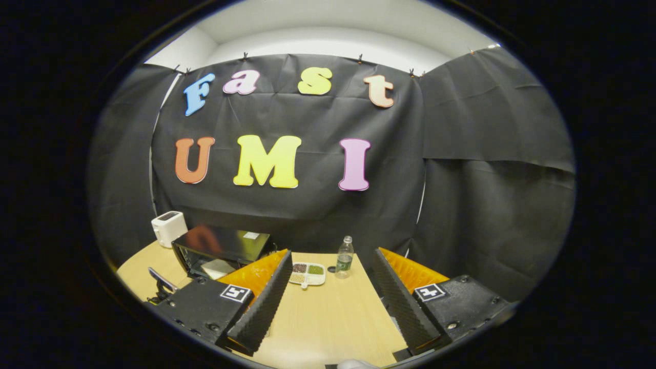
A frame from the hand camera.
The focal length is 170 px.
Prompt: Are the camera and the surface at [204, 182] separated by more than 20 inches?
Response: yep

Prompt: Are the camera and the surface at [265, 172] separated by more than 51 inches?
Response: nope

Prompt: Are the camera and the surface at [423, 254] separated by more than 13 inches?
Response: yep

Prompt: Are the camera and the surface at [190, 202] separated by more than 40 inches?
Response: nope

